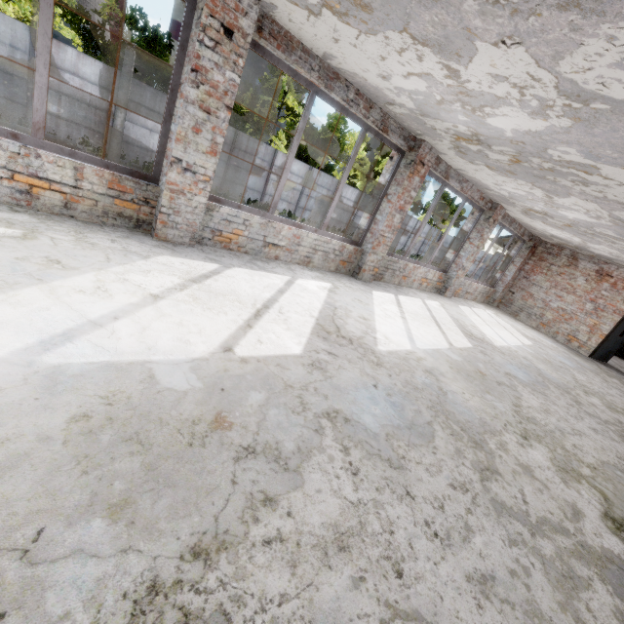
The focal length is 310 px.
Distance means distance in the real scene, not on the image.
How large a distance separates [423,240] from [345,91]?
103 feet

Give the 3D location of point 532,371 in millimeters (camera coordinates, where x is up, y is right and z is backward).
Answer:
(-1229, 4526, -6395)

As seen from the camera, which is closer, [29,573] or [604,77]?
[29,573]

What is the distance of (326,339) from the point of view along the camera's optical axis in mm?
3809

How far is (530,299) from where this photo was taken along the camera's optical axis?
42.4 feet

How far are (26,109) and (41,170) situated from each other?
1473 centimetres

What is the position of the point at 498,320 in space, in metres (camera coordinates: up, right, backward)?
(-0.29, 6.43, -10.74)

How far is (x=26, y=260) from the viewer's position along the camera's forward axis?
278 cm

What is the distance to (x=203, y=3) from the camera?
352 centimetres

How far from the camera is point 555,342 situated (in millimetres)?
11391

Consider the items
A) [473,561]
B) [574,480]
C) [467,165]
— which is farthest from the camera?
[467,165]

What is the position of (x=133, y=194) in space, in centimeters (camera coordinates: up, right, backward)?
(159, -242, -423)

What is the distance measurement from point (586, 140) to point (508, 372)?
12.2ft

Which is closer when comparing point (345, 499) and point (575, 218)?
point (345, 499)

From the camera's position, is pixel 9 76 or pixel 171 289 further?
pixel 9 76

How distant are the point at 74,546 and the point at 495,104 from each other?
5240 millimetres

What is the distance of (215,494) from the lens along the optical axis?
161 cm

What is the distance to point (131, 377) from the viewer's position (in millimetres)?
2074

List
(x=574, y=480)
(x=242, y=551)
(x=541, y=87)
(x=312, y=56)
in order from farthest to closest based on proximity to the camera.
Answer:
(x=312, y=56)
(x=574, y=480)
(x=541, y=87)
(x=242, y=551)

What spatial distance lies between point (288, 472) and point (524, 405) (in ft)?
13.6

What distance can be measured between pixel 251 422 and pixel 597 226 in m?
8.89

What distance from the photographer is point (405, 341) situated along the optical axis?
4902mm

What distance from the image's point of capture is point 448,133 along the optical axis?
5.39m
